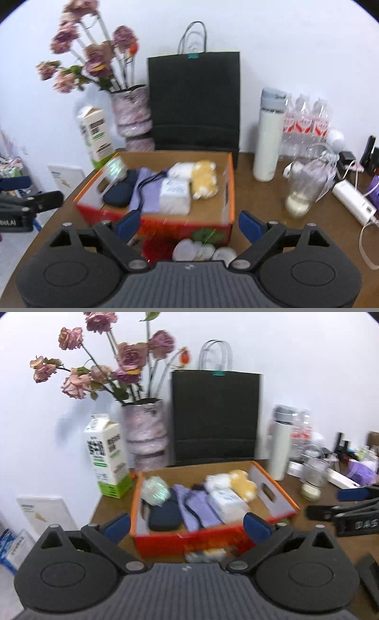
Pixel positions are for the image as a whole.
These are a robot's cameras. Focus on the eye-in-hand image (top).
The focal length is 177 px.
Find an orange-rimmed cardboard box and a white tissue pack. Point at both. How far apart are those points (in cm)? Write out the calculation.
Orange-rimmed cardboard box: pixel (230, 187), depth ≈ 32.7 cm
White tissue pack: pixel (175, 195), depth ≈ 35.3 cm
Difference across the image ≈ 10.6 cm
Depth difference = 35.3 − 32.7 = 2.6 cm
Straight-line distance = √(difference across the image² + depth difference²) = √(10.6² + 2.6²) = 10.9 cm
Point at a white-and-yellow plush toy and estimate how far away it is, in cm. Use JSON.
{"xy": [201, 178], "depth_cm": 38.9}
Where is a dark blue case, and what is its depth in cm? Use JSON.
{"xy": [118, 193], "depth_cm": 39.1}
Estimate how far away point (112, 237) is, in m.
0.072
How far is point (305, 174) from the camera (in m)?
0.284
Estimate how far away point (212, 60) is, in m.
0.358
